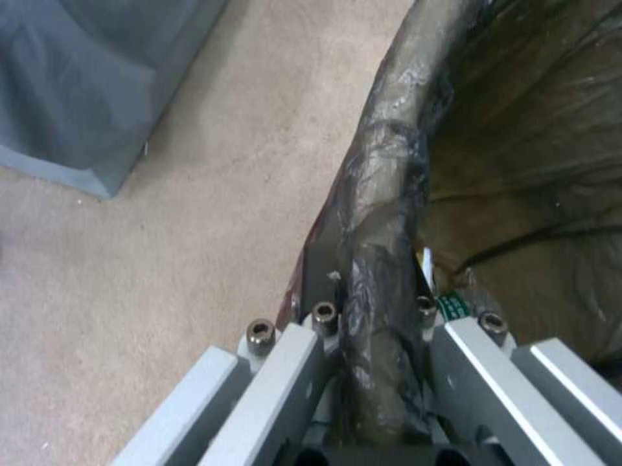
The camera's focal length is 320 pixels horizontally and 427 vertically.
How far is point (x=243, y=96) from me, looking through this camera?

Point (x=243, y=96) sits about 66.9 centimetres away.

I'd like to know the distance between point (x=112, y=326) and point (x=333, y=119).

I get 47.1 centimetres.

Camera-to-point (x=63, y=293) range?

Close to 50.8 centimetres.

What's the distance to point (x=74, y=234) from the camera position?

Roughly 54.9 centimetres.

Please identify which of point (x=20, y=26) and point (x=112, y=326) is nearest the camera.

Point (x=20, y=26), I think.

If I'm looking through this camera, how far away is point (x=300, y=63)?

I'd estimate 70.5 centimetres.

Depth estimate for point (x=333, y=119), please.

I'd estimate 63.6 centimetres.

